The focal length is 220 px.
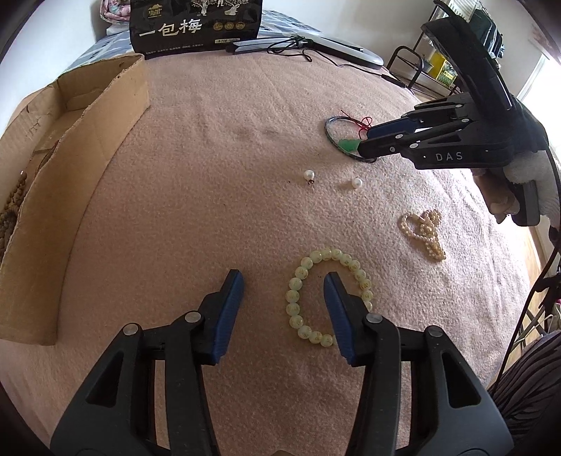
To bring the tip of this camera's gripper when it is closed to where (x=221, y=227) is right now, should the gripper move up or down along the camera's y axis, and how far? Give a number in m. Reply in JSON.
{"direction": "up", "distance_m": 0.030}

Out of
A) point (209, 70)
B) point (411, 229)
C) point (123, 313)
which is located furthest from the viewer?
point (209, 70)

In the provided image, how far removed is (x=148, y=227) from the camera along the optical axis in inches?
4.83

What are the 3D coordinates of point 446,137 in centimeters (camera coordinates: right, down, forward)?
(11.9, -6.0, 11.3)

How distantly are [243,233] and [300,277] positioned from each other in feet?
0.149

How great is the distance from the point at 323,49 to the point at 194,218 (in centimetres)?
49.9

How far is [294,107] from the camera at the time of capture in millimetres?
220

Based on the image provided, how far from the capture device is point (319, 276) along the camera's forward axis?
0.434ft

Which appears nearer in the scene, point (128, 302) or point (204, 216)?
point (128, 302)

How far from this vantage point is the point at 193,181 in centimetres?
14.6

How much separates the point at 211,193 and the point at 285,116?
12.3cm

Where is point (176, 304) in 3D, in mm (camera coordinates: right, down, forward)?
(-60, 48, 106)

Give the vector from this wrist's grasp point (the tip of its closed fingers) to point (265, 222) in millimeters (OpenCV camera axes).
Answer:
(-10, -34, 12)

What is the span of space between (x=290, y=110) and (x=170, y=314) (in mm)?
220

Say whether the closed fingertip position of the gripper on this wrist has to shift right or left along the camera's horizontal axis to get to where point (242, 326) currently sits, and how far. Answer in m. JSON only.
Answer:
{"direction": "left", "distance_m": 0.022}

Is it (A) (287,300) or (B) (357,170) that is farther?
(B) (357,170)

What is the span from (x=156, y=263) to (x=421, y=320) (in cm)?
19.3

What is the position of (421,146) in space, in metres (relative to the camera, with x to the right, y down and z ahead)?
(0.101, -0.054, 0.125)

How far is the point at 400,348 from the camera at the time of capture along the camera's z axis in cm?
6.1

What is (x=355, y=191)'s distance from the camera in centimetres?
17.5

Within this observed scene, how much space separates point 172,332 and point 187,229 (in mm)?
76

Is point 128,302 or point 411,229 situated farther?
point 411,229

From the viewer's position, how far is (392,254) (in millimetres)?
153

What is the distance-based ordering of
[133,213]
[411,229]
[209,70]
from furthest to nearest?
[209,70]
[411,229]
[133,213]

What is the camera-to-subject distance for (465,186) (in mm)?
245

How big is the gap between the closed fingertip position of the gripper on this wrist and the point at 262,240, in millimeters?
26

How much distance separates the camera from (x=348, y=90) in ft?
0.943
